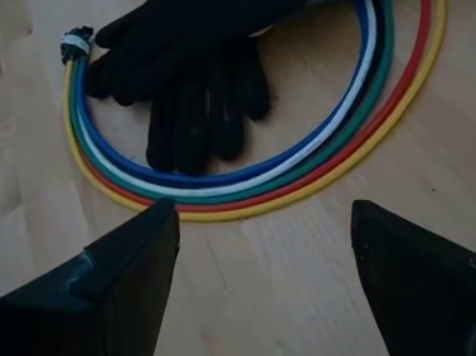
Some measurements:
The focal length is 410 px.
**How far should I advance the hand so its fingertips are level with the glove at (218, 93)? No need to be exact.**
0.16 metres

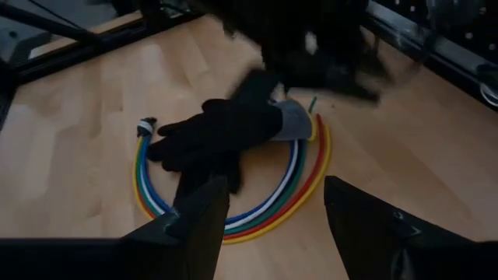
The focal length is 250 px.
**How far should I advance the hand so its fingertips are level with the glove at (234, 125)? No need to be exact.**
0.21 metres

